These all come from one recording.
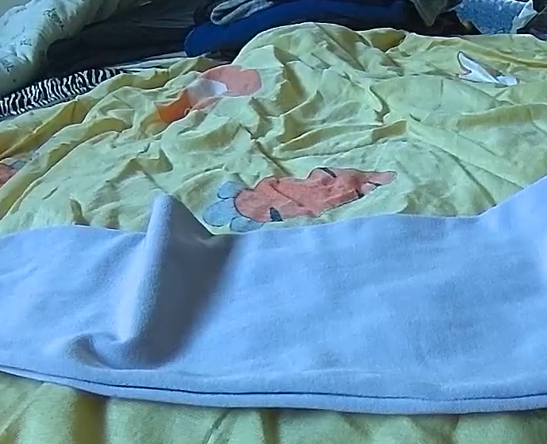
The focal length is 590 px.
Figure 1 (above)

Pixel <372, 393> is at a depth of 15.8cm.
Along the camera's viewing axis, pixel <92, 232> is 25.8cm out.
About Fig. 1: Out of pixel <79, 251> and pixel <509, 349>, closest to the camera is pixel <509, 349>.
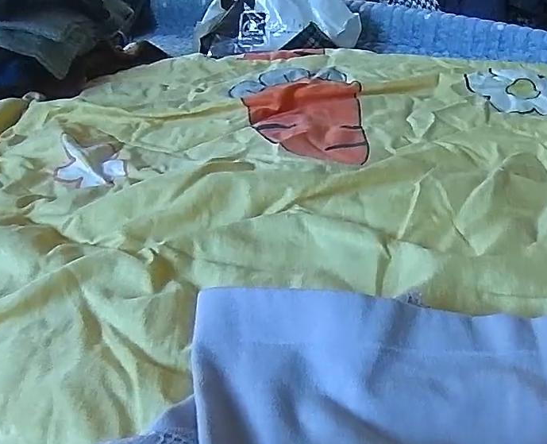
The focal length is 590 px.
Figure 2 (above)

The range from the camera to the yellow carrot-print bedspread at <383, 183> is 31.6cm.
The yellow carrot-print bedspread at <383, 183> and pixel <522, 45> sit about 35.6cm from each other.
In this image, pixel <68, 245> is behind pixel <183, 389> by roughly 8.5cm.
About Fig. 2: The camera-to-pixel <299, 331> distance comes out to 19.8cm.
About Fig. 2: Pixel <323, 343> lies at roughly 19.5cm from the camera.
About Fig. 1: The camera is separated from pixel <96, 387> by 17.1cm.
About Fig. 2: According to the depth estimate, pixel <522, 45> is 56.3cm from the camera.
